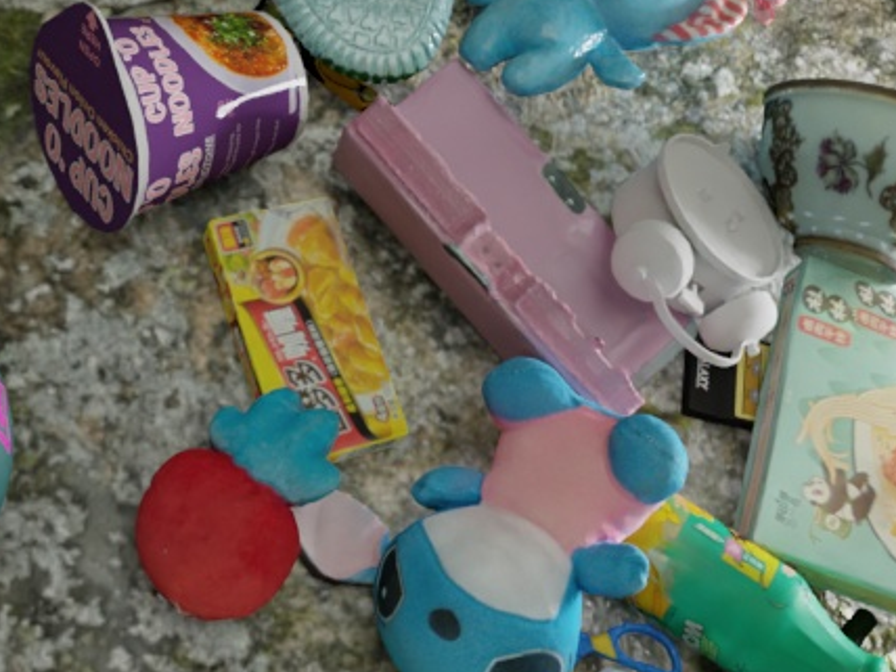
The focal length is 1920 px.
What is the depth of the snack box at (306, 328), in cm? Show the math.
Opposite edges: (261, 209), (349, 453)
Physical size ≈ 14.8 cm
Size in pixels = √((349 − 261)² + (453 − 209)²) = 259 px
Distance = focal length × physical size / size in pixels = 1920 × 14.8 / 259 = 109.7 cm
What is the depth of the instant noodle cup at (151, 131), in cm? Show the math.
Opposite edges: (28, 97), (307, 97)
Physical size ≈ 15.7 cm
Size in pixels = 307 − 28 = 279 px
Distance = focal length × physical size / size in pixels = 1920 × 15.7 / 279 = 108.0 cm
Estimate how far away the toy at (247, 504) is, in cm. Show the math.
Opposite edges: (297, 393), (176, 608)
Physical size ≈ 13.2 cm
Size in pixels = √((297 − 176)² + (608 − 393)²) = 247 px
Distance = focal length × physical size / size in pixels = 1920 × 13.2 / 247 = 102.6 cm
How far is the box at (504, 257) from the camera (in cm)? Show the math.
Opposite edges: (372, 104), (643, 405)
Physical size ≈ 23.7 cm
Size in pixels = √((643 − 372)² + (405 − 104)²) = 405 px
Distance = focal length × physical size / size in pixels = 1920 × 23.7 / 405 = 112.4 cm
